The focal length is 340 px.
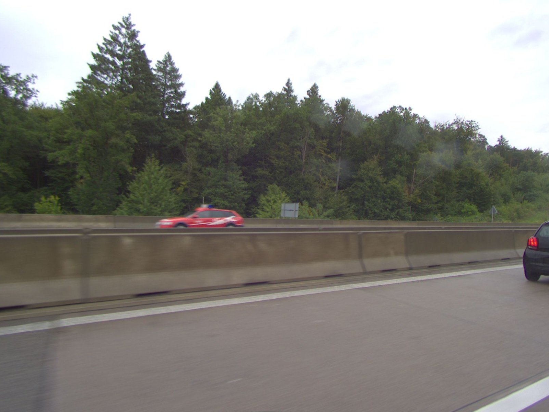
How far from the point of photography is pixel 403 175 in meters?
67.6

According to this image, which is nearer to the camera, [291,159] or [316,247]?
[316,247]

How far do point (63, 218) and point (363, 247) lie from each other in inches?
739

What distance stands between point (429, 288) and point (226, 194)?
143 feet

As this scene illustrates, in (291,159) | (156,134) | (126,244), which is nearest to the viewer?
(126,244)

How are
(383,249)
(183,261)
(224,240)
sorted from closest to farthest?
(183,261) < (224,240) < (383,249)

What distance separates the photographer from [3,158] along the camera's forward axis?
47387 mm

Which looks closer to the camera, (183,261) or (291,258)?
(183,261)

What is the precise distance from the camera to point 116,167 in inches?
1680

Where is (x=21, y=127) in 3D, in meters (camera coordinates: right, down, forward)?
(-30.44, -9.03, 40.34)

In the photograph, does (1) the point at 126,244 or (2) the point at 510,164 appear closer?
(1) the point at 126,244

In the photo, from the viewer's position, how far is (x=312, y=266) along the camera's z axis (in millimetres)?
7564

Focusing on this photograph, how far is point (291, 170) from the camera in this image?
6374cm

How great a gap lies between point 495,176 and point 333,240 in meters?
3.53

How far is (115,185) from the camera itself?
41.9 m

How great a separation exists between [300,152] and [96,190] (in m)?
36.3

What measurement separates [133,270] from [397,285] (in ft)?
16.4

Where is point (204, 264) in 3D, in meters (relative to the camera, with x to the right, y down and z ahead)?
(-1.32, 1.06, 6.34)

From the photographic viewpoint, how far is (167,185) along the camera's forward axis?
1324 inches

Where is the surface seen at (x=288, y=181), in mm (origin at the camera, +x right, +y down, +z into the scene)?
(2661, -4369, 62902)

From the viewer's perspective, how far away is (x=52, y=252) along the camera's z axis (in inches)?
201

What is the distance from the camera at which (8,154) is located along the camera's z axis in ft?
143

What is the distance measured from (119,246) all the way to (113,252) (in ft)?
0.45
